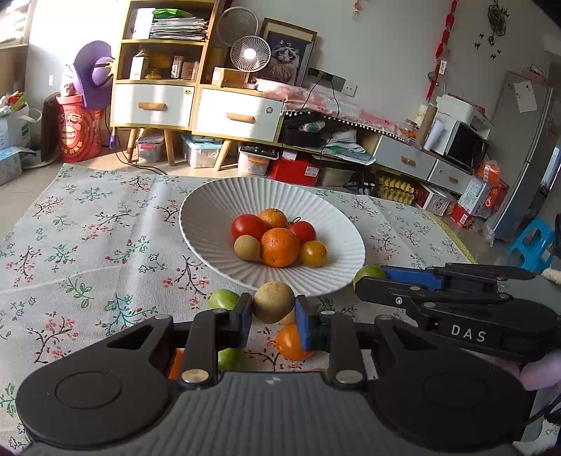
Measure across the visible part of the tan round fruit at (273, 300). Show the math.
Physical size ≈ 2.5 cm
Endpoints: (273, 280), (273, 323)
Size in pixels = 323 - 280 = 43 px
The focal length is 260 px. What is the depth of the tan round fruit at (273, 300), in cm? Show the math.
Depth = focal length · physical size / size in pixels = 260 · 2.5 / 43 = 15.1 cm
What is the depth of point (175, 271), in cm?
24.5
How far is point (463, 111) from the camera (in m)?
1.127
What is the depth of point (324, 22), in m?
1.004
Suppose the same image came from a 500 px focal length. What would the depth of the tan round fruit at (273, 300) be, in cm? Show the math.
Depth = focal length · physical size / size in pixels = 500 · 2.5 / 43 = 29.1 cm
